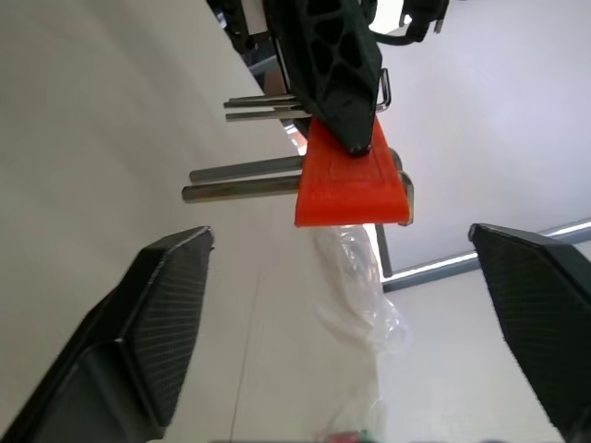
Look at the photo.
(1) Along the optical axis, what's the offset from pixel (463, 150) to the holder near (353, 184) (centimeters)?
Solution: Roughly -79 centimeters
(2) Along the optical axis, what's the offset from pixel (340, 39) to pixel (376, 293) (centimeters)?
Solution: Roughly 54 centimeters
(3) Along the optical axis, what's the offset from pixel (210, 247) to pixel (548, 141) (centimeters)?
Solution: Roughly 70 centimeters
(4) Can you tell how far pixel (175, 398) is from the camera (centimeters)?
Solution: Roughly 7 centimeters
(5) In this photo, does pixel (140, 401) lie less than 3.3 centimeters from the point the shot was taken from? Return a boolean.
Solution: False
